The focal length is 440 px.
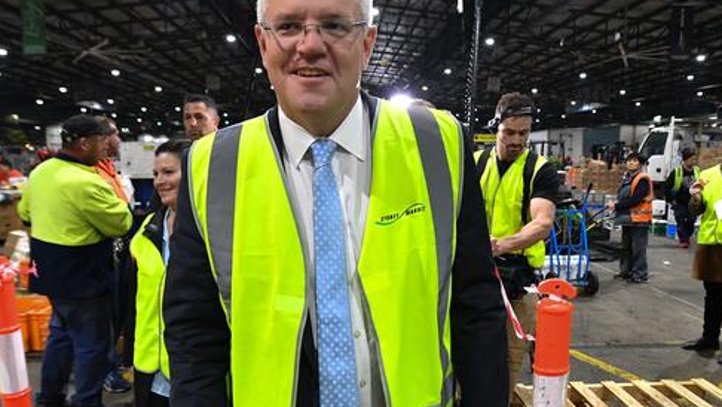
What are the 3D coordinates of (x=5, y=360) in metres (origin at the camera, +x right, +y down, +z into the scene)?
(-1.45, 0.63, 1.84)

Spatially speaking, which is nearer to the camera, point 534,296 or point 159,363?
point 159,363

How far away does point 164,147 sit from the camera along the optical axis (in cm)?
251

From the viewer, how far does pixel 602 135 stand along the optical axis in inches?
1142

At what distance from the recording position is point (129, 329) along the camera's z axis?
2.55m

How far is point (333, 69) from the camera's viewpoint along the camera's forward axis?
1.02 meters

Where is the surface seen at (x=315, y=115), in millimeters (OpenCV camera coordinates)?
(-108, -211, 1046)

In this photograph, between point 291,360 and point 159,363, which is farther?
point 159,363

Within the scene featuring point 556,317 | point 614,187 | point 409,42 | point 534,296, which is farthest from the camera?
point 409,42

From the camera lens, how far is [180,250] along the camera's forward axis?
1132 millimetres

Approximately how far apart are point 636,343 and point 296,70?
16.9ft

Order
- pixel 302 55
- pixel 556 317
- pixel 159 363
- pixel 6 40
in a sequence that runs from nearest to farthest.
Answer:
1. pixel 302 55
2. pixel 556 317
3. pixel 159 363
4. pixel 6 40

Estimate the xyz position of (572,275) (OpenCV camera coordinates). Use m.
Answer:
(3.15, 1.06, 6.64)

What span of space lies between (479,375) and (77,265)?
120 inches

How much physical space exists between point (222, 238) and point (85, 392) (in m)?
3.11

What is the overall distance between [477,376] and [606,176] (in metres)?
14.1

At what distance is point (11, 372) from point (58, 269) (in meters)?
1.46

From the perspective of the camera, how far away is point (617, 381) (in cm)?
390

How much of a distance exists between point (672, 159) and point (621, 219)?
4.72 metres

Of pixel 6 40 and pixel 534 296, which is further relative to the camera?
pixel 6 40

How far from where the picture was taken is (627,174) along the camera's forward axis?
7.29m

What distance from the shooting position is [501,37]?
623 inches

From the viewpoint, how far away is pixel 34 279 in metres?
3.18
